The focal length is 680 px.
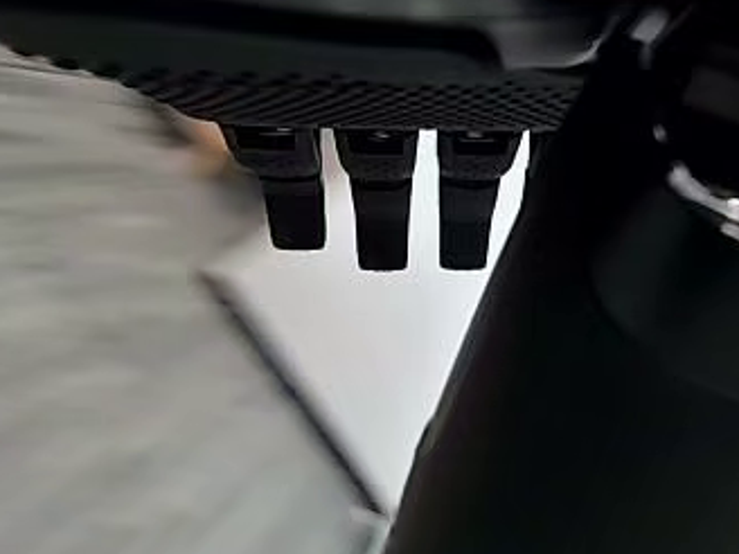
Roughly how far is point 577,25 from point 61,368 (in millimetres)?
1051

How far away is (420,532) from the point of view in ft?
0.281

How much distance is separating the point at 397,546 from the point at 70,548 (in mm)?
898

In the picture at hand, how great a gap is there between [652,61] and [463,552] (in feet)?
0.189

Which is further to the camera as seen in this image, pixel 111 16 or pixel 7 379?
pixel 7 379

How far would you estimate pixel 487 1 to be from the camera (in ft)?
0.177

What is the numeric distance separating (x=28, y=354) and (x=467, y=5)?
1027 millimetres

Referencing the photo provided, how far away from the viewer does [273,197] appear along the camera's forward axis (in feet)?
0.509

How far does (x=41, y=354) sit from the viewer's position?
98.2 centimetres

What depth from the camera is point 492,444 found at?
0.075 metres

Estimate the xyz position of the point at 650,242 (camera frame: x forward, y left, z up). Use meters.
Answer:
(0.060, -0.025, 0.003)

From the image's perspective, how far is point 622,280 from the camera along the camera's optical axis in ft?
0.203

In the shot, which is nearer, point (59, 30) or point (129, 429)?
point (59, 30)

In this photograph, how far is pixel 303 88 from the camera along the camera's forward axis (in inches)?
2.82

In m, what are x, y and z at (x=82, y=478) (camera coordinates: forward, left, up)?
(0.930, 0.366, -0.259)

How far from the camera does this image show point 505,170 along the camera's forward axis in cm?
14.0

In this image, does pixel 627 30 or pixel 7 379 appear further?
pixel 7 379

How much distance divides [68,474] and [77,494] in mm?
28

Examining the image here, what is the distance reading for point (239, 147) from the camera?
0.419ft

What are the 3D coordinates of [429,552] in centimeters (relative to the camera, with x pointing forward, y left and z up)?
(8.4, -0.7, -3.4)
